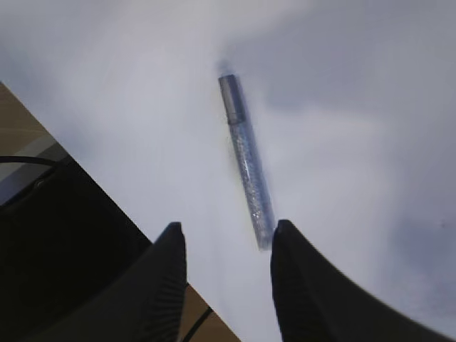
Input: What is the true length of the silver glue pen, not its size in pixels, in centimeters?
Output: It's 13.0 centimeters long.
